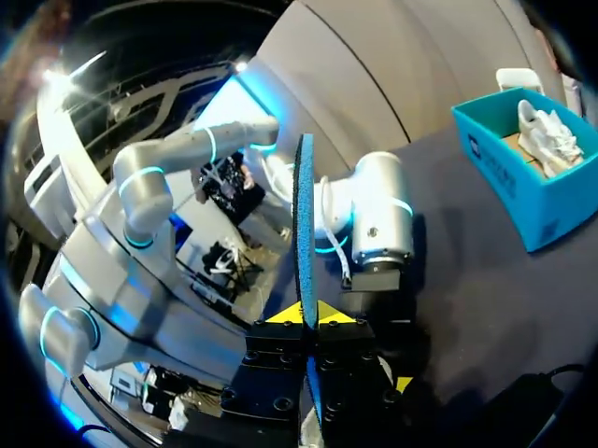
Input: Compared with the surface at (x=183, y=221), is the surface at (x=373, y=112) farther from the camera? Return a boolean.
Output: False
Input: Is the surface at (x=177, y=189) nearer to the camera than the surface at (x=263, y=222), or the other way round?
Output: The surface at (x=263, y=222)
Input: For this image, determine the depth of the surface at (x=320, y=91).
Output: Roughly 1.35 m
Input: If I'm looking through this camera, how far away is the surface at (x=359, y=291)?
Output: Roughly 0.20 m
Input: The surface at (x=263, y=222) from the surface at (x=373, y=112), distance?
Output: Roughly 1.30 m
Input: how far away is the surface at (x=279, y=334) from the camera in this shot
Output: Roughly 0.08 m
